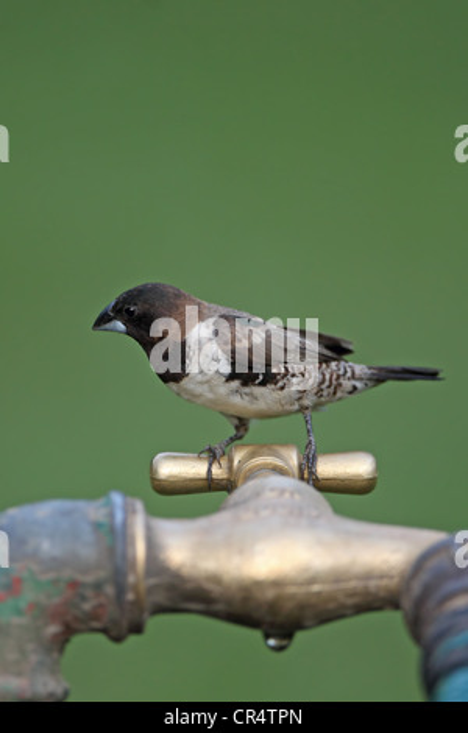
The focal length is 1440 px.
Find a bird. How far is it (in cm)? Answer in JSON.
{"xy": [242, 361], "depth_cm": 38.7}
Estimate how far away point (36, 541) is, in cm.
25.0
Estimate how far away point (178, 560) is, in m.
0.255
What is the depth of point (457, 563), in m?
0.248
